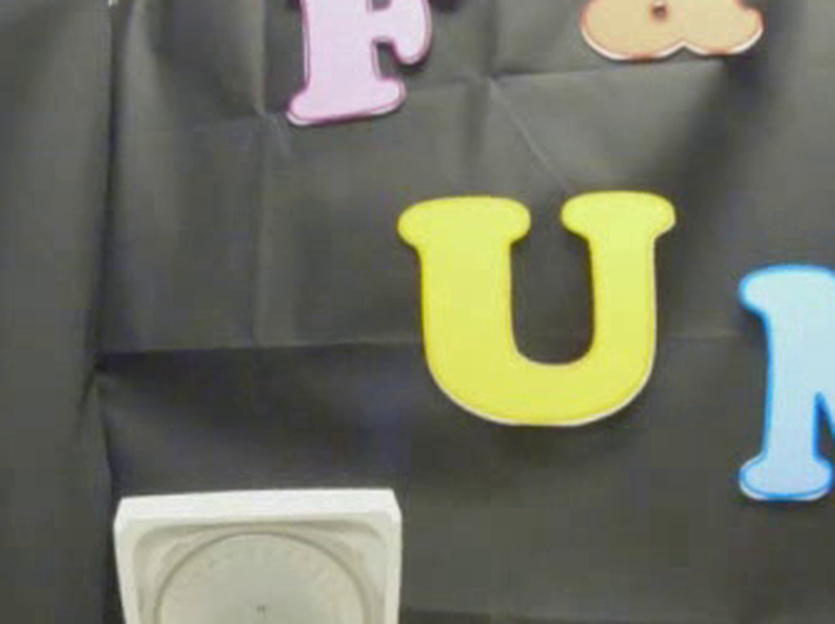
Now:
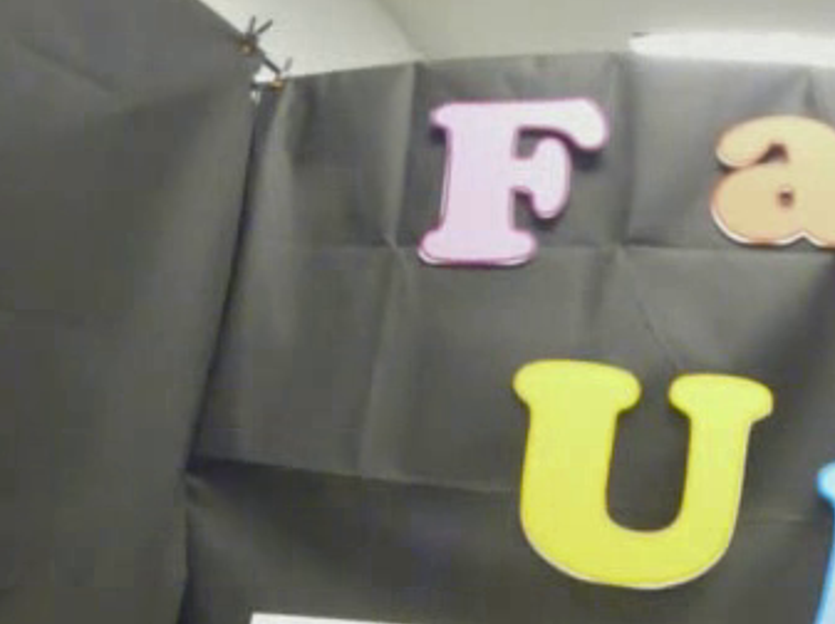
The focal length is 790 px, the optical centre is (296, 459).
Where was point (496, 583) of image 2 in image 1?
[418, 436]
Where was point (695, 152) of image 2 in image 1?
out of view
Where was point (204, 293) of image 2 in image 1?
[82, 196]
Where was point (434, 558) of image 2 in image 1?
[350, 420]
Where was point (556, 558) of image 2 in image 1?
[472, 403]
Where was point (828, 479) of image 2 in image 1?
[752, 289]
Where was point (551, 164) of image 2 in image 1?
[409, 11]
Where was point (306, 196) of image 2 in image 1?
[172, 83]
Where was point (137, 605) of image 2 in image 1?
[69, 516]
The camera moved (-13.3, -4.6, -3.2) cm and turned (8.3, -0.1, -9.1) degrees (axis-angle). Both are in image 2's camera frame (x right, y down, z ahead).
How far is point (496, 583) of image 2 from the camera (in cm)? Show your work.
In image 1: (418, 436)
Lens distortion: too large to triangulate
Estimated depth ≈ 109.6 cm
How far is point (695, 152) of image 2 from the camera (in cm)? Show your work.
In image 1: out of view, so can't triangulate
Estimated depth ≈ 103.4 cm
